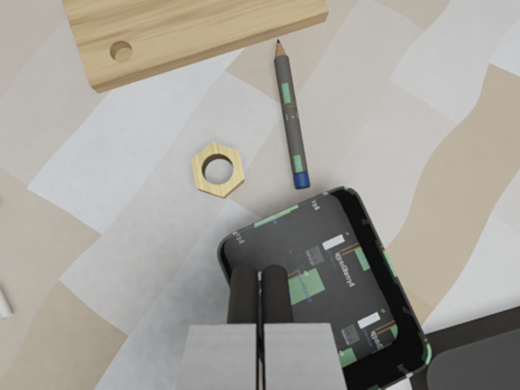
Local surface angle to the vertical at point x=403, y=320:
0 deg
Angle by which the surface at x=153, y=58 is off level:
0 deg
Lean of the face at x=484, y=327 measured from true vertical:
0 deg
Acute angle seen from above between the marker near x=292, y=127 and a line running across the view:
81 deg
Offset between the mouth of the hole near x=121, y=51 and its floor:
8 mm
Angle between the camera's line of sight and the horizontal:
84 deg
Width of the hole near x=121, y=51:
16 mm
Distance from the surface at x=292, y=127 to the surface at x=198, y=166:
70 mm
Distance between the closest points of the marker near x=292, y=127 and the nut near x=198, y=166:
34 mm
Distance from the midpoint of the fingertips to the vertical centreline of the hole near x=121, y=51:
169 mm
